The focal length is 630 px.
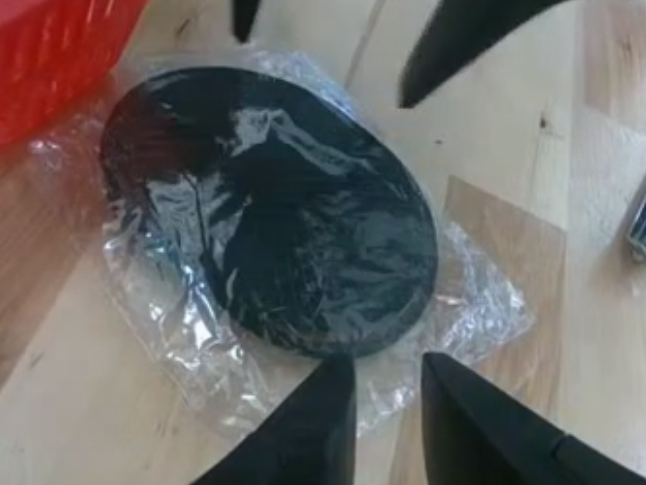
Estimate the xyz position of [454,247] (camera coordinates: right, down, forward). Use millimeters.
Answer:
(41, 2, 194)

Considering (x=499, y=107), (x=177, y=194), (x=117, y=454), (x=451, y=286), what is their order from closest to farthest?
1. (x=117, y=454)
2. (x=177, y=194)
3. (x=451, y=286)
4. (x=499, y=107)

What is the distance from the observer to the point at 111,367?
13.9cm

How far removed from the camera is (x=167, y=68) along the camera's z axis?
19.1cm

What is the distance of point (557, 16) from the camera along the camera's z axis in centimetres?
29.0

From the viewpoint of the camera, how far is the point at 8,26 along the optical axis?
10.9cm

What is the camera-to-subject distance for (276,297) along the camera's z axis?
6.10 inches

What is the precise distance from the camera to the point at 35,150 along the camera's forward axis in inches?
6.34

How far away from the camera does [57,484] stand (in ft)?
0.406

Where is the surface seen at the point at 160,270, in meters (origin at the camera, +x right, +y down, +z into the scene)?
(-0.040, 0.007, 0.154)

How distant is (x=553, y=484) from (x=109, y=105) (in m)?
0.154

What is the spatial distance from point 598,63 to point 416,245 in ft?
0.539

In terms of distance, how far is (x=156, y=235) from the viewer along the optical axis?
0.155m

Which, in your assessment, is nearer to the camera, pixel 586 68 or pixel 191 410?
pixel 191 410

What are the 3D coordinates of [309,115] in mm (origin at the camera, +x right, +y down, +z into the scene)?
(-4, -38, 190)

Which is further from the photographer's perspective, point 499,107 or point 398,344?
point 499,107

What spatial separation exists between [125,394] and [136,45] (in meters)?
0.108

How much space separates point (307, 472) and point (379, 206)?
122 mm

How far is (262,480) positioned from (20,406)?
89mm

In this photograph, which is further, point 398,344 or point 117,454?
point 398,344

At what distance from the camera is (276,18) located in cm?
22.0

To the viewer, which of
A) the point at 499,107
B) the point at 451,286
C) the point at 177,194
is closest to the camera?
the point at 177,194

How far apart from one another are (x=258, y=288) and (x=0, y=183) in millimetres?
67
